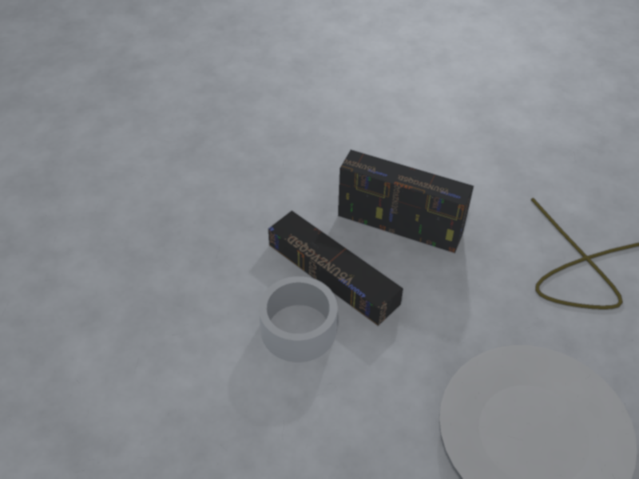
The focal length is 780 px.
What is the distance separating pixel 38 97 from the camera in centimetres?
125.9

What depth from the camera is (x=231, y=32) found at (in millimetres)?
1382

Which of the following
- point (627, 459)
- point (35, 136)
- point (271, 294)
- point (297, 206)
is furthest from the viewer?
point (35, 136)

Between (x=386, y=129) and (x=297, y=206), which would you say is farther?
(x=386, y=129)

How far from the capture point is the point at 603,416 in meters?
0.88

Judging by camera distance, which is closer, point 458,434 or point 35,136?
point 458,434

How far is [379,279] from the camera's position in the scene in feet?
3.21

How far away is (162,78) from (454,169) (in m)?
0.51

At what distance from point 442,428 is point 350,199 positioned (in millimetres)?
342

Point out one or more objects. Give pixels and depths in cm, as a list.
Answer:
- box (335,267): 98.8 cm

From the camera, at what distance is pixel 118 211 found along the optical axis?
3.600 ft

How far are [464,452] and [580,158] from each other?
1.763 feet

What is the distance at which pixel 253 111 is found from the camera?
1.24 meters

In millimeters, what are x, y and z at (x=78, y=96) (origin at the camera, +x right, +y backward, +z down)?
(-392, -1263, -233)

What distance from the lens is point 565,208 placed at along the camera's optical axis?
1.11 metres

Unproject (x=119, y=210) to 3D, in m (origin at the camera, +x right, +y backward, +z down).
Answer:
(-0.283, -1.099, -0.041)

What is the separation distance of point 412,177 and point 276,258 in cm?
21.0

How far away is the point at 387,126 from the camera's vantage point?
1.22 m
